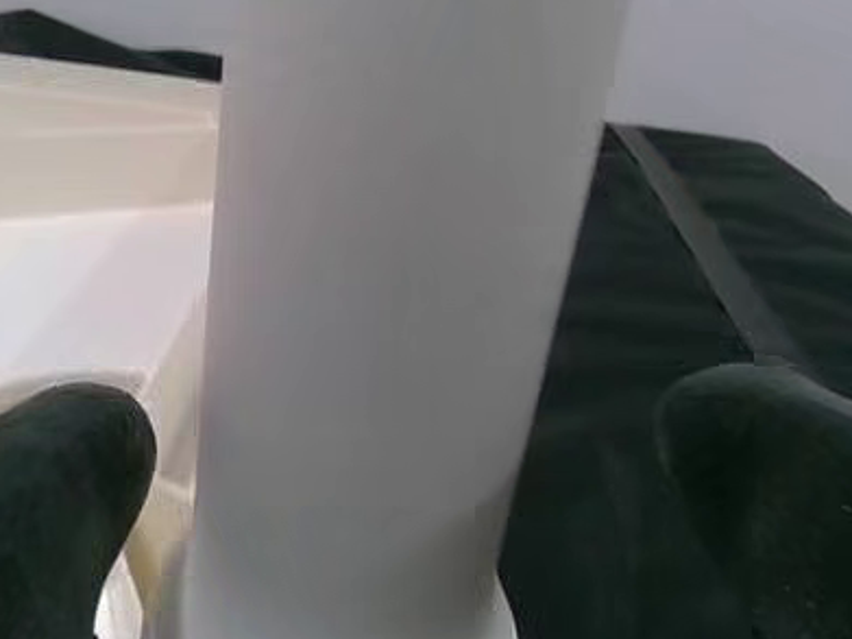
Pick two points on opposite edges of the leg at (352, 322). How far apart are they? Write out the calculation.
Actual size ≈ 3.5 cm
Endpoints: (208, 304), (548, 348)
Apparent size = sqrt((548 - 208)^2 + (348 - 304)^2) = 343 px
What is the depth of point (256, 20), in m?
0.074
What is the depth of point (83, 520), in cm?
7.9
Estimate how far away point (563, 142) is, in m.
0.078
